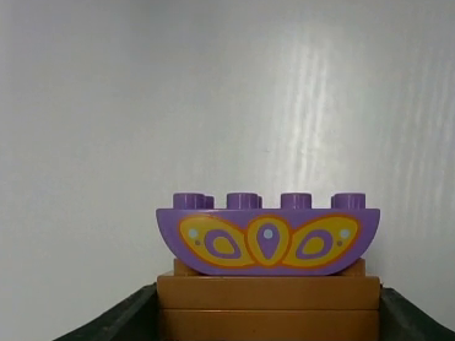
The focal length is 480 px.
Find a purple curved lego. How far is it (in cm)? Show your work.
Location: (244, 205)
Edge pixels: (162, 234), (374, 234)
Size in pixels = 374 - 162 = 212 px
Physical size ~ 6.0 cm
Depth = focal length * physical size / size in pixels = 480 * 6.0 / 212 = 13.6 cm
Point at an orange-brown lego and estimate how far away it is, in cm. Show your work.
Location: (182, 325)
Edge pixels: (161, 325), (378, 327)
Size in pixels = sqrt((378 - 161)**2 + (327 - 325)**2) = 217 px
Physical size ~ 6.2 cm
Depth = focal length * physical size / size in pixels = 480 * 6.2 / 217 = 13.7 cm
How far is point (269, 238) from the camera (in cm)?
13.5
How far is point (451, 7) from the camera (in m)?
0.203
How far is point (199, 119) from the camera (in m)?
0.216
